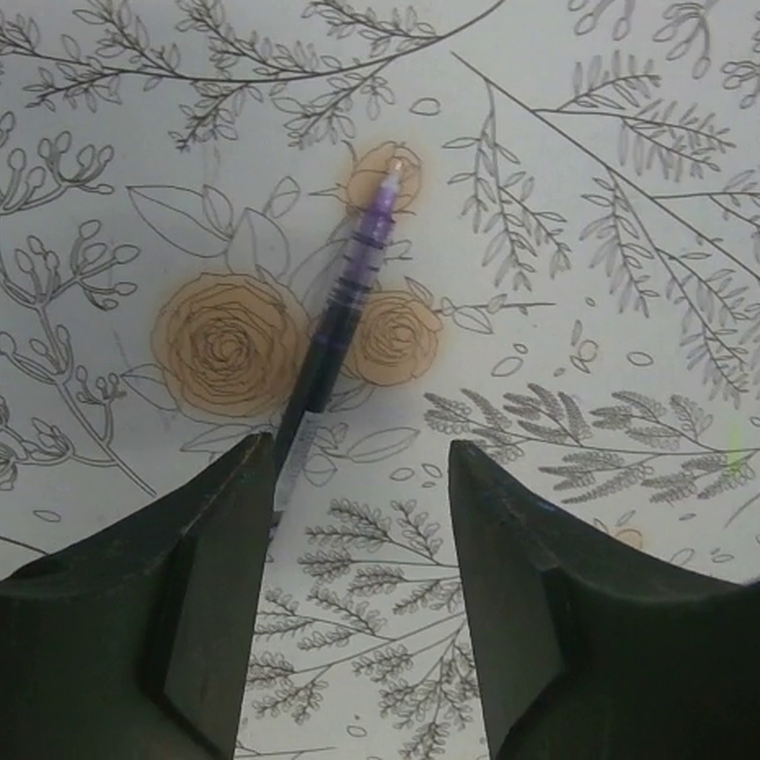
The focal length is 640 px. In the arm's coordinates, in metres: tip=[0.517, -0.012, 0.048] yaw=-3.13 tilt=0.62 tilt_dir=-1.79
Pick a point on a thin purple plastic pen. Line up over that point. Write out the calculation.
Thin purple plastic pen: at (344, 296)
Spot straight below the gripper: (345, 415)
Offset right in the picture ≈ -0.001 m
Offset up in the picture ≈ 0.034 m
Picture right, in the arm's axes = (cos(yaw), sin(yaw)) = (cos(-3.13), sin(-3.13)) = (-1.000, -0.012)
Picture up, in the arm's axes = (-sin(yaw), cos(yaw)) = (0.012, -1.000)
Move = offset right × picture right + offset up × picture up = -0.001 × (-1.000, -0.012) + 0.034 × (0.012, -1.000) = (0.001, -0.034) m
Target = tip + move = (0.517, -0.012) + (0.001, -0.034) = (0.518, -0.046) m
Length of the move = √(0.001² + (-0.034)²) = 0.034 m
Lined up to begin with (within 0.02 m)? 0.034 ≥ 0.02, so no
